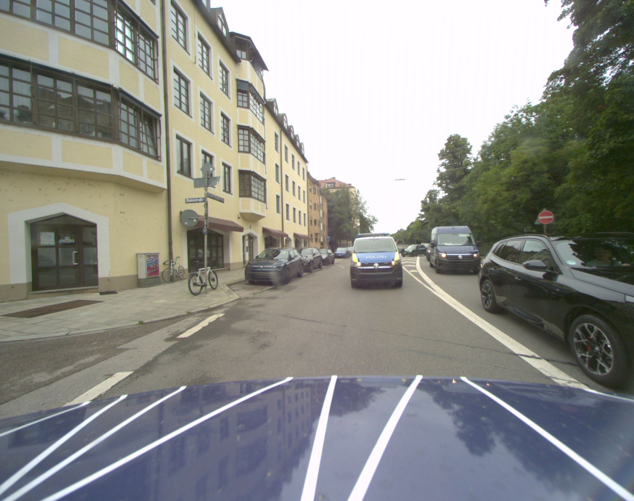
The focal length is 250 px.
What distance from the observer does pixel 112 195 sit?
9.35m

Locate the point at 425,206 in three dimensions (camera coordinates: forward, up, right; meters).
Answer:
(64.20, 11.50, 28.99)

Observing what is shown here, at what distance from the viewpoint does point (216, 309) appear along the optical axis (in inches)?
297

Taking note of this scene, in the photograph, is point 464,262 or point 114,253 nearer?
point 114,253

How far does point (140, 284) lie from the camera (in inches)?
396

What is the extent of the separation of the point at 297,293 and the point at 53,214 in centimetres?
811

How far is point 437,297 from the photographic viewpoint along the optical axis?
7.66 metres

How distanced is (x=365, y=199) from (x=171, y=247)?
58909 millimetres

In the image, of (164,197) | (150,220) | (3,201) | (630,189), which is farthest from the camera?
(630,189)

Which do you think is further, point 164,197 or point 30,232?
point 164,197

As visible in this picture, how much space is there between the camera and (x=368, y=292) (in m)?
8.98

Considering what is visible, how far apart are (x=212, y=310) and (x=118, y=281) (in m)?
4.47

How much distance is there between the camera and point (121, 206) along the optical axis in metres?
9.66

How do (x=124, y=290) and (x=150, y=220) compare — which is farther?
(x=150, y=220)

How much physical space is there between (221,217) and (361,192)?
53328 millimetres

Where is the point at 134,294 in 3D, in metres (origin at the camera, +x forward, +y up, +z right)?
(9.62, -1.58, -6.50)

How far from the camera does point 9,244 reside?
26.5 ft

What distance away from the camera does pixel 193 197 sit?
530 inches

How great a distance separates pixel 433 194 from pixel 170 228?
225ft

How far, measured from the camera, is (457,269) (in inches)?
453

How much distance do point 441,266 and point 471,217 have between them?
64.5 ft

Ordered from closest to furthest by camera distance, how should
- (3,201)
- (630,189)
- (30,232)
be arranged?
1. (3,201)
2. (30,232)
3. (630,189)

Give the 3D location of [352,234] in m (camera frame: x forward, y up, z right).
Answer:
(54.68, 3.58, 7.98)
